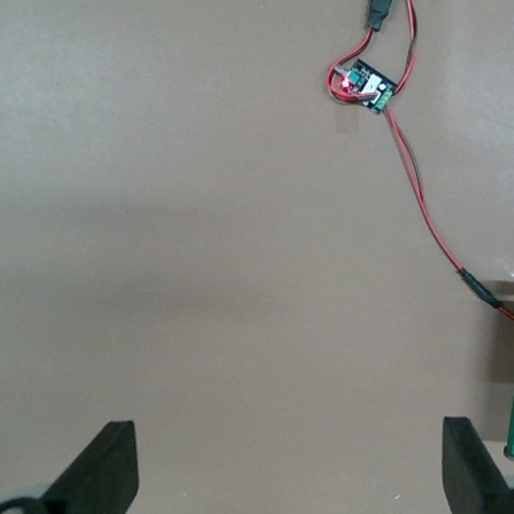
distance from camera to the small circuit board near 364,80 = 52 cm
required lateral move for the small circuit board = right
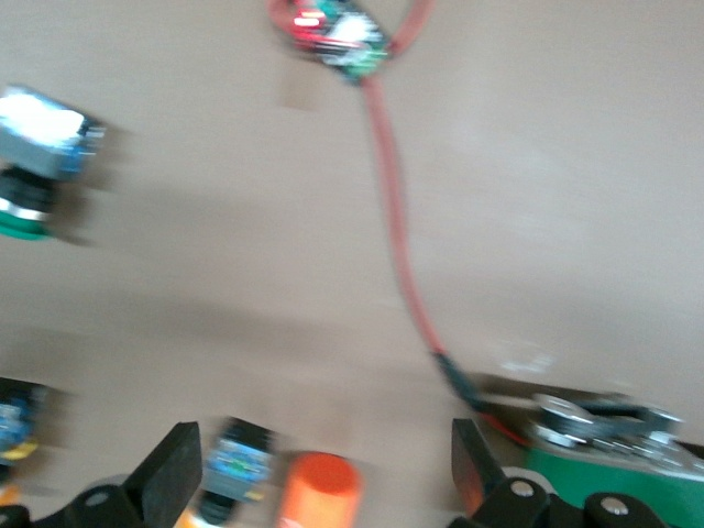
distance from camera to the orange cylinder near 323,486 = 28 cm
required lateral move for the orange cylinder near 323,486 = left
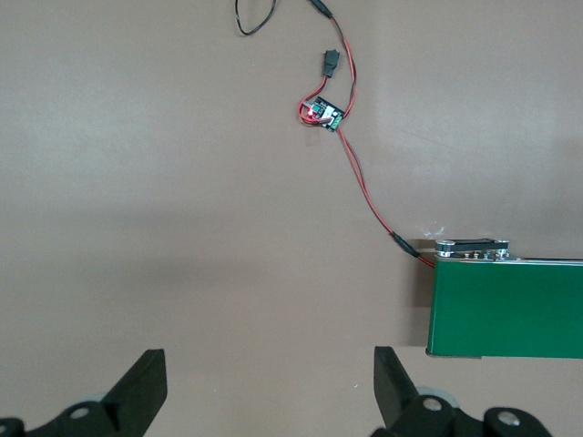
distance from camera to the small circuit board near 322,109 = 54 cm
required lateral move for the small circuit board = right
